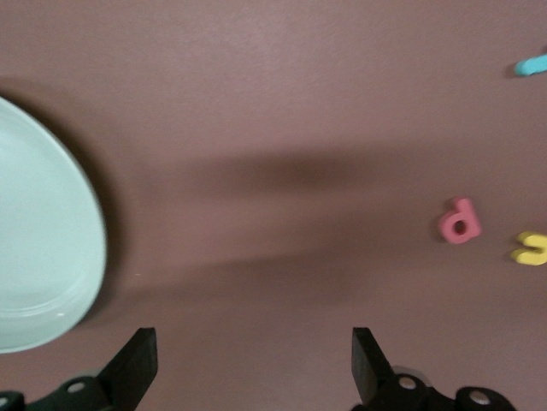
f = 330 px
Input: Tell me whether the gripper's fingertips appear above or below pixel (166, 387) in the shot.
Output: above
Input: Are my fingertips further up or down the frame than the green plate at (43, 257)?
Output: down
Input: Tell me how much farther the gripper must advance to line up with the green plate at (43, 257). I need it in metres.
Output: 0.086
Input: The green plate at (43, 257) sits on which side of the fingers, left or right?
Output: left
